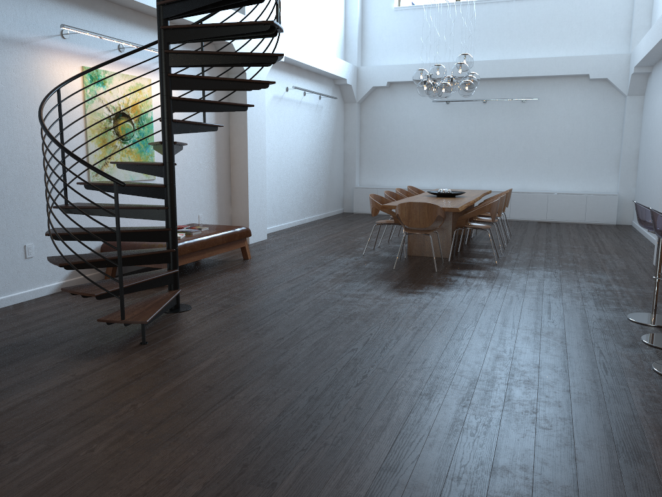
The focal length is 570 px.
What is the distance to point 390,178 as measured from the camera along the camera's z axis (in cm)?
1352

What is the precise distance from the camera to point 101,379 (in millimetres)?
3559

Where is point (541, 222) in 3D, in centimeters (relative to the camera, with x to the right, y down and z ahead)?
(440, -55, 1199)

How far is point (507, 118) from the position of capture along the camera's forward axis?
12.4 m

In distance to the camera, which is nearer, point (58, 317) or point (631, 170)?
point (58, 317)

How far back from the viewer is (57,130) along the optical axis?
18.6 ft

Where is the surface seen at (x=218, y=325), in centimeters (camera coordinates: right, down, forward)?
(-92, 63, 468)

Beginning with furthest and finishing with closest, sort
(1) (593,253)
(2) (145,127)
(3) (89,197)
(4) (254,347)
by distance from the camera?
(1) (593,253) → (2) (145,127) → (3) (89,197) → (4) (254,347)

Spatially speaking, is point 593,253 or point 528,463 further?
point 593,253

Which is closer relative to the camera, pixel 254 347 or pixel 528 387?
pixel 528 387

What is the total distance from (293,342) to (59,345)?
1700 millimetres

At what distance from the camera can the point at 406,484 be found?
8.04 ft

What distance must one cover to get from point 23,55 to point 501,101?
978 centimetres

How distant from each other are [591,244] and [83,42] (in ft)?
25.1

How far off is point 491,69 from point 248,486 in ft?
37.5

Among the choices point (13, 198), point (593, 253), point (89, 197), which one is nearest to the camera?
point (13, 198)

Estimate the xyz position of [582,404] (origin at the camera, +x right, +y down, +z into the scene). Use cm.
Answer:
(142, 88, 325)

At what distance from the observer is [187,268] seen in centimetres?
700

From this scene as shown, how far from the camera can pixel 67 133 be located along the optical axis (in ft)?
18.9

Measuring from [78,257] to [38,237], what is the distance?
162cm

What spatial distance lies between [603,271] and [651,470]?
4.82 meters

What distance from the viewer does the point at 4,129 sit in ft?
16.7

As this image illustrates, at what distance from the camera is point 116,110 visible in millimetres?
6383
